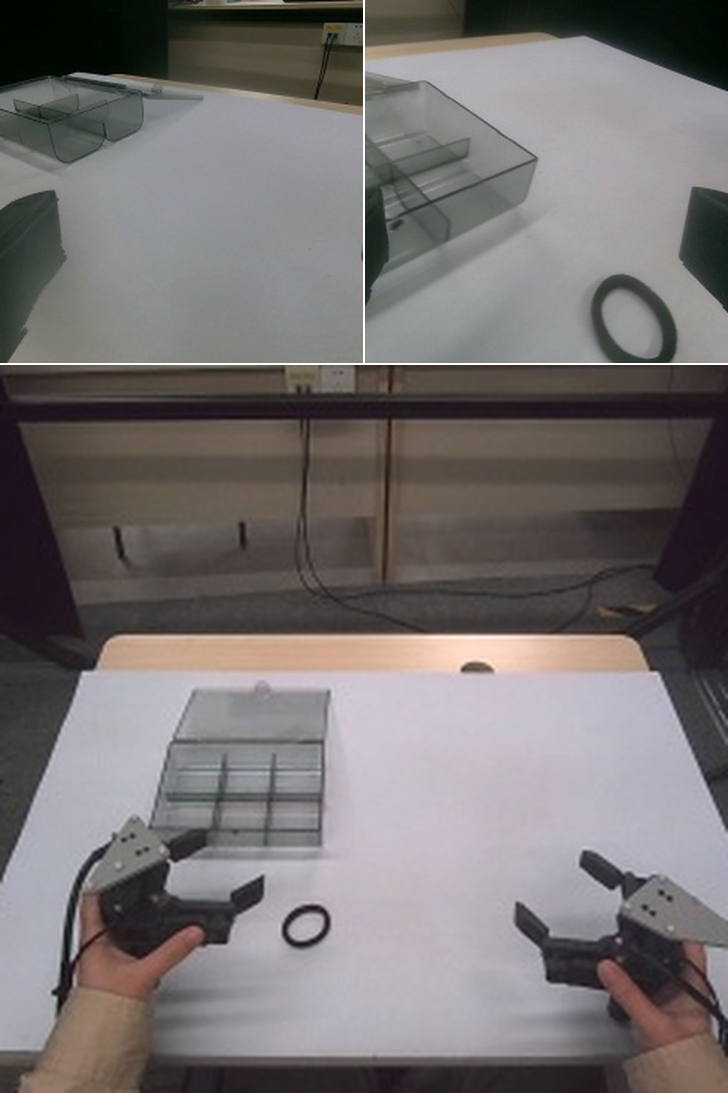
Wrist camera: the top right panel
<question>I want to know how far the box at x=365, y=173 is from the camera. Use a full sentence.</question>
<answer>The box at x=365, y=173 is at a depth of 7.2 inches.</answer>
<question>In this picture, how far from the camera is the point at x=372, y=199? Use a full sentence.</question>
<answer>The point at x=372, y=199 lies at roughly 3.1 inches from the camera.</answer>
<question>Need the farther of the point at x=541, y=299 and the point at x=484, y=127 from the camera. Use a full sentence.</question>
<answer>Checking the point at x=541, y=299 against the point at x=484, y=127, the farther from the camera turns out to be the point at x=484, y=127.</answer>
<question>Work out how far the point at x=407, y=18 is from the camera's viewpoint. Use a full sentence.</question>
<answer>Along the camera's viewing axis, the point at x=407, y=18 is 54.7 inches out.</answer>
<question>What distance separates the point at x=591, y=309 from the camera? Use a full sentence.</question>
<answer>In camera coordinates, the point at x=591, y=309 has a depth of 7.1 inches.</answer>
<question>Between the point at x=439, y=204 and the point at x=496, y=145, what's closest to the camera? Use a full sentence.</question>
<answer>Of the point at x=496, y=145 and the point at x=439, y=204, the one nearer the lens is the point at x=439, y=204.</answer>
